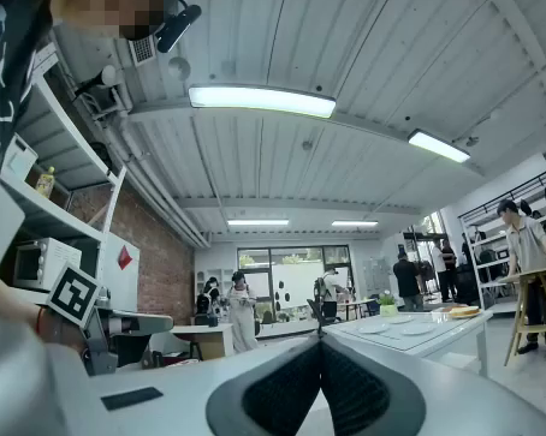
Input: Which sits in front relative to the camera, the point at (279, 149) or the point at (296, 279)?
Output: The point at (279, 149)
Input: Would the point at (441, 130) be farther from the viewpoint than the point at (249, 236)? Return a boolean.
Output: False
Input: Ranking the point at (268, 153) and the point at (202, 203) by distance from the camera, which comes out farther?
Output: The point at (202, 203)
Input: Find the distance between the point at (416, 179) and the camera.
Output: 2.77 meters
